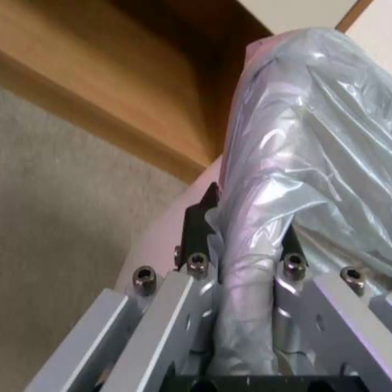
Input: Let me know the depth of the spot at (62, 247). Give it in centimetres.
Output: 37.0 cm.
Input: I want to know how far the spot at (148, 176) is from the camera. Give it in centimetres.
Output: 48.6 cm.
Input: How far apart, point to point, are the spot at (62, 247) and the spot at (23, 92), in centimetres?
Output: 18.6 cm.
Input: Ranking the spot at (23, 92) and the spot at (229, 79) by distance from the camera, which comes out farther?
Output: The spot at (229, 79).
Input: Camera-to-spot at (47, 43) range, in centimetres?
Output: 38.9 cm.
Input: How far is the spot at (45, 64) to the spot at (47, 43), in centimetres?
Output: 3.1 cm.
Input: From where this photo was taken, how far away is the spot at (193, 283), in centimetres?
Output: 8.7 cm.
